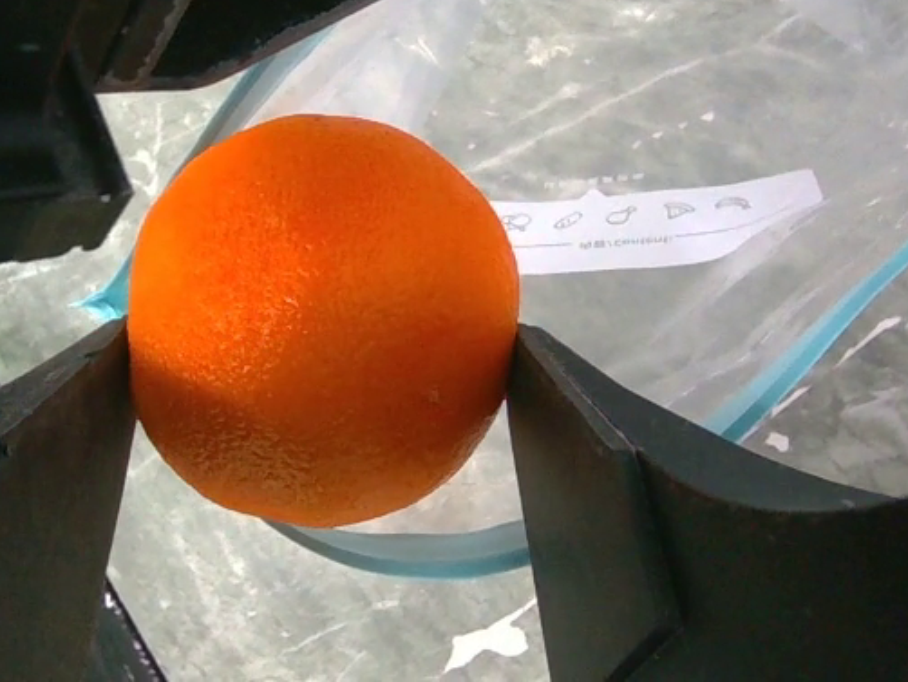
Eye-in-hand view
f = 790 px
Prompt: From where this photo was taken, how far away is the orange at (326, 292)? Round it.
Response: 12 cm

